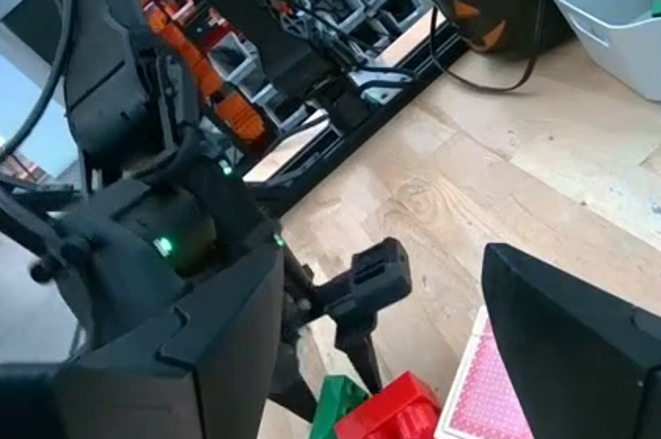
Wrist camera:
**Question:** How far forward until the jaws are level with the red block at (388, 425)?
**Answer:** Around 0.145 m

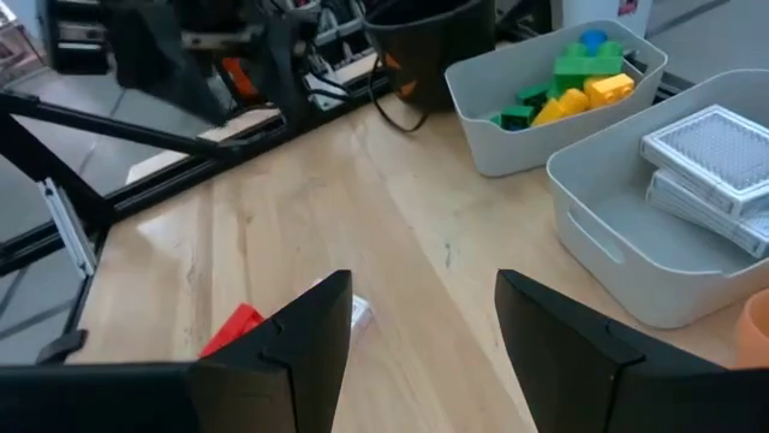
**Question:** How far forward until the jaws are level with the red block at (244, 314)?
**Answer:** Around 0.211 m

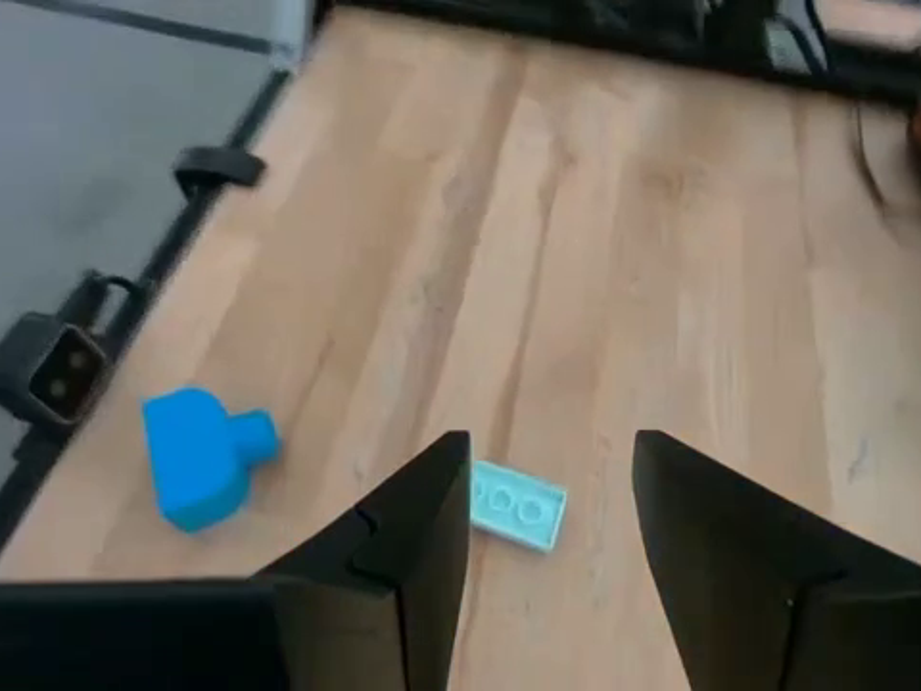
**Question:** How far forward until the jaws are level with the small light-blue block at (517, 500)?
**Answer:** Around 0.181 m

